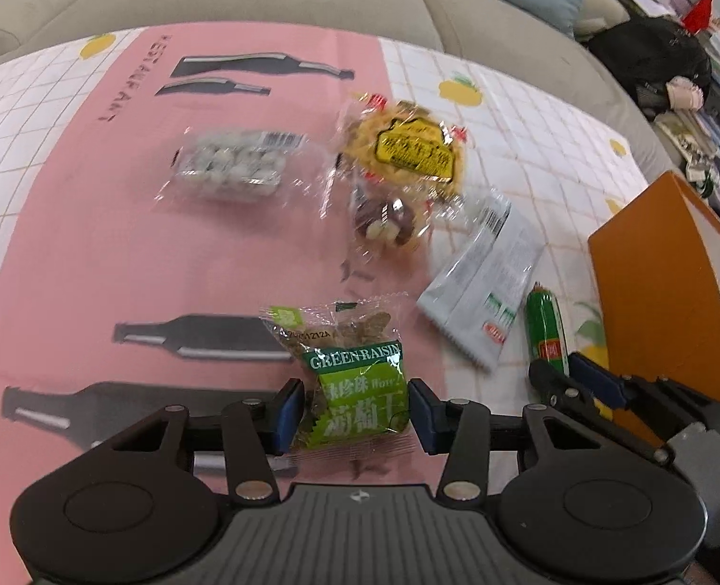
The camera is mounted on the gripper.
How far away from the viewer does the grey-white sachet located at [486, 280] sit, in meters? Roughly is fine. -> 0.21 m.
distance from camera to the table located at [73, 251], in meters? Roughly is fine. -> 0.16 m.
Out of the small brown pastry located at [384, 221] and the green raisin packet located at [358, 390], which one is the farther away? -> The small brown pastry.
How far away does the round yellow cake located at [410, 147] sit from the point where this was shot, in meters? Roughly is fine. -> 0.22 m.
